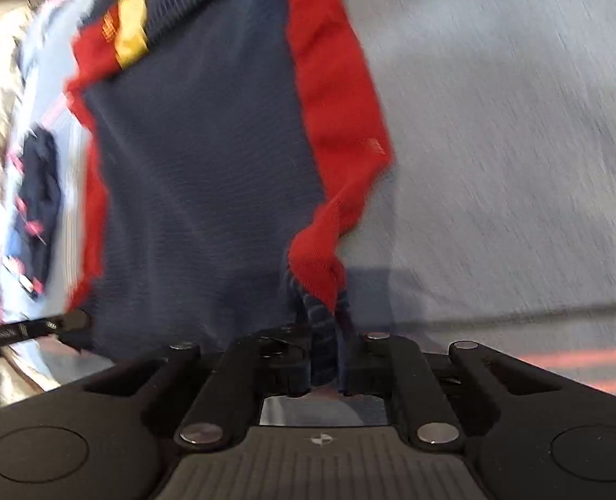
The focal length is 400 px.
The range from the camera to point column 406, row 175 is 0.176 meters.
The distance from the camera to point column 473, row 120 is 0.157 meters.
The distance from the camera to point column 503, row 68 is 0.148 meters.
